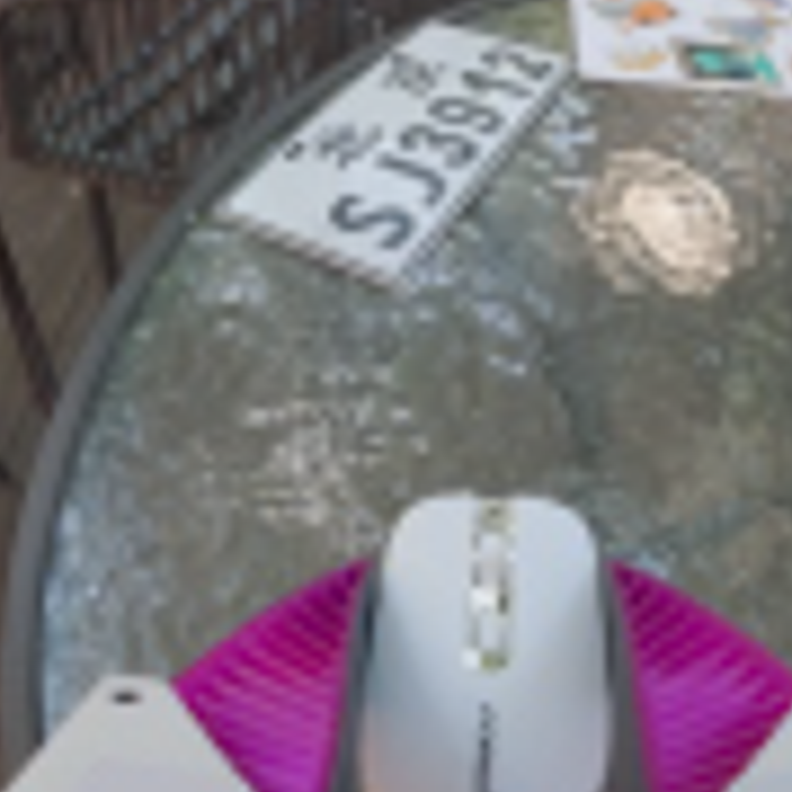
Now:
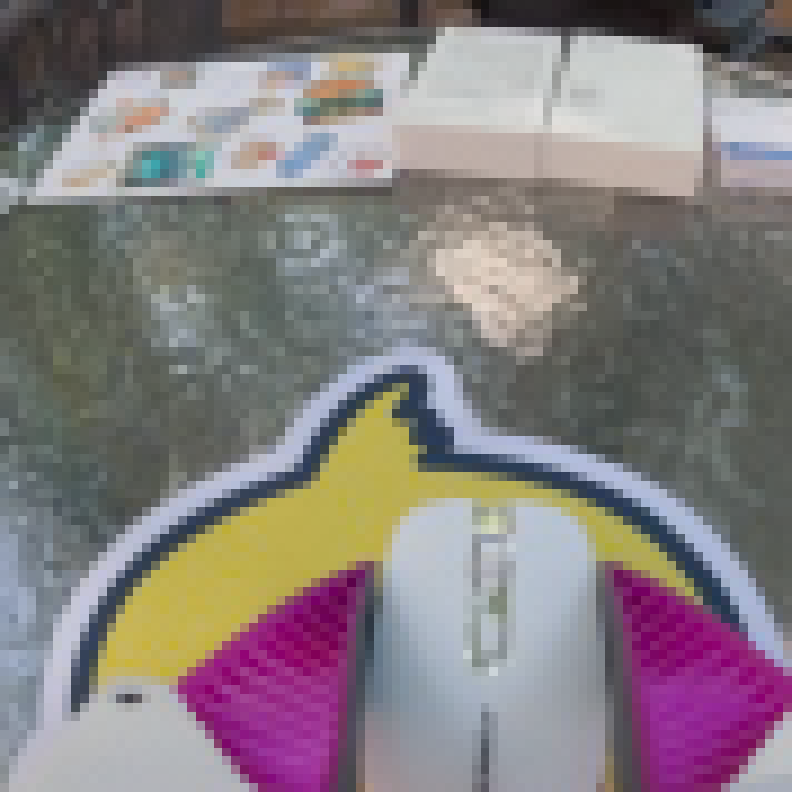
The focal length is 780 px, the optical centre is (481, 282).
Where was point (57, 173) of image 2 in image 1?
[594, 52]
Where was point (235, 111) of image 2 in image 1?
[746, 22]
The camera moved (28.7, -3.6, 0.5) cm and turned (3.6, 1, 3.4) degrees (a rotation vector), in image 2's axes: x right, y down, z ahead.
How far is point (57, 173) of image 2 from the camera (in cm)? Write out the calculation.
Match in image 1: (594, 52)
Lens distortion: too large to triangulate
Depth by eye ≈ 39.5 cm
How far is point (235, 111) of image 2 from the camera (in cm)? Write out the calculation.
Match in image 1: (746, 22)
Lens distortion: too large to triangulate
Depth by eye ≈ 43.7 cm
